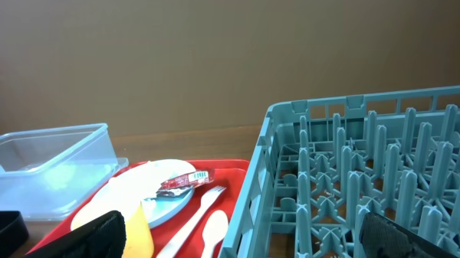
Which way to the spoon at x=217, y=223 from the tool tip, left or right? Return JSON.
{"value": "left"}
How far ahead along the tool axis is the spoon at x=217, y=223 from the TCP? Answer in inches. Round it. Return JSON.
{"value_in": 7}
